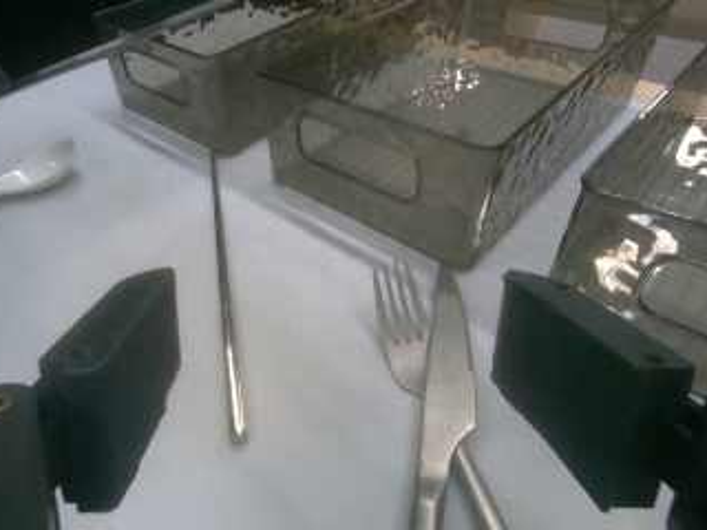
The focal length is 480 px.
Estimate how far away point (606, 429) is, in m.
0.07
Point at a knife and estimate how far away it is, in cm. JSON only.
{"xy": [447, 420], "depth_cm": 19.3}
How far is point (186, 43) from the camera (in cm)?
45.8
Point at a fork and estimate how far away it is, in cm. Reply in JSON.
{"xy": [403, 323], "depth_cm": 23.8}
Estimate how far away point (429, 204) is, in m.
0.24
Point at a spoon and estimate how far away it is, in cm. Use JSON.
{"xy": [45, 168], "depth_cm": 36.4}
